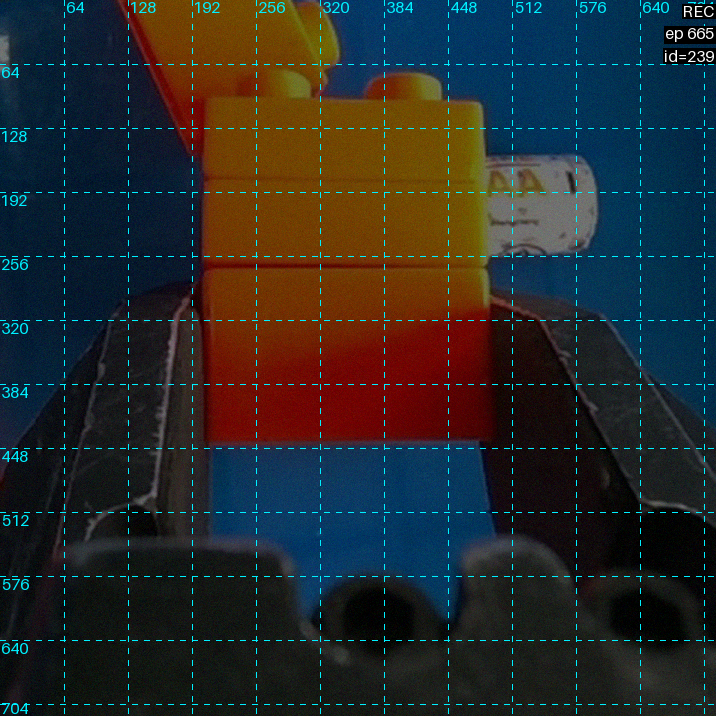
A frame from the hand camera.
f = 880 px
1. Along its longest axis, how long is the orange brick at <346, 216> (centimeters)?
about 3.1 centimeters
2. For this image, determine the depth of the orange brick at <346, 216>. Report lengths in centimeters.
about 9.7 centimeters
